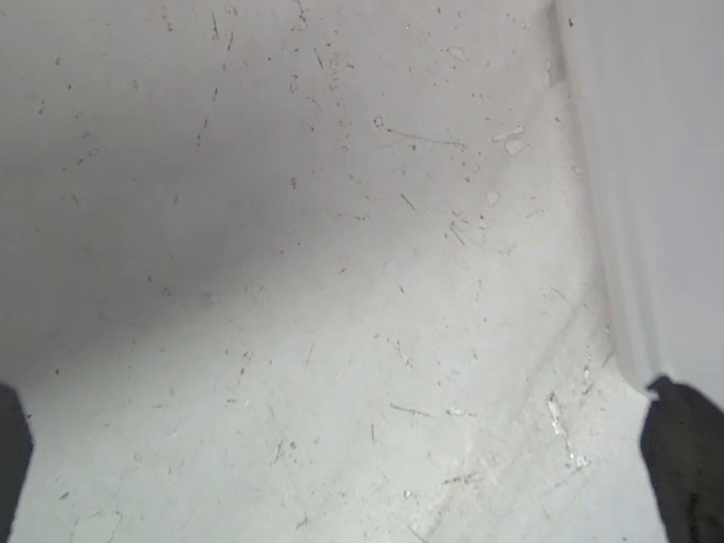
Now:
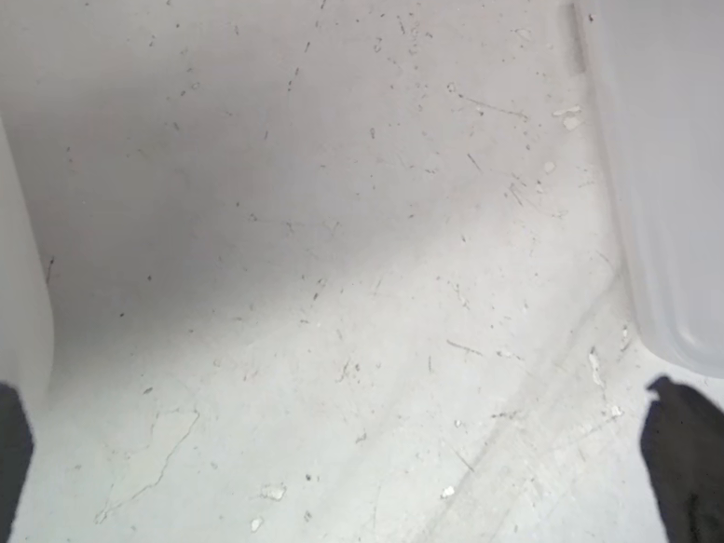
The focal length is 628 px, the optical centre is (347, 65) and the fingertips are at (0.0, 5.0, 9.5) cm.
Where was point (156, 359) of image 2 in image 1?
[70, 460]
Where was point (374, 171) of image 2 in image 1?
[298, 225]
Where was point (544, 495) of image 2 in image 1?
out of view
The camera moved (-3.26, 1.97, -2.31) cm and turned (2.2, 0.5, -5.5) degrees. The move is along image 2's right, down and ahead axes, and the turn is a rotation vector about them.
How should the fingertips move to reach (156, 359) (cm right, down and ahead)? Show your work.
Same point in image 1: (70, 460)
Lens distortion: small
Corrected for the turn = (70, 460) rotated by (-2.2, -0.5, 5.5) degrees = (18, 466)
Shift in x = 18 - 156 = -138 px
Pixels from centre = 18 - 347 = -329 px
Depth = (focal length · move right - pixels from centre · move ahead) / shift = (628 · (-3.26) - (-329) · (-2.31)) / (-138) = (-2047.28 - 759.99) / (-138) = -2807.27 / (-138) = 20.3 cm
Right of the camera ≈ -6.2 cm
Down from the camera ≈ 8.9 cm
Offset = (right, down, depth) - fingertips = (-6.2, 8.9, 20.3) - (0.0, 5.0, 9.5) = (-6.2, 3.9, 10.8) cm
Between the fingers? no
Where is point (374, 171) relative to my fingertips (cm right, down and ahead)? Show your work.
Same point in image 1: (298, 225)
Lens distortion: small
Corrected for the turn = (298, 225) rotated by (-2.2, -0.5, 5.5) degrees = (275, 245)
Shift in x = 275 - 374 = -99 px
Pixels from centre = 275 - 347 = -72 px
Depth = (focal length · move right - pixels from centre · move ahead) / shift = (628 · (-3.26) - (-72) · (-2.31)) / (-99) = (-2047.28 - 166.32) / (-99) = -2213.6 / (-99) = 22.4 cm
Right of the camera ≈ 1.0 cm
Down from the camera ≈ 3.5 cm
Offset = (right, down, depth) - fingertips = (1.0, 3.5, 22.4) - (0.0, 5.0, 9.5) = (1.0, -1.5, 12.9) cm
Between the fingers? no
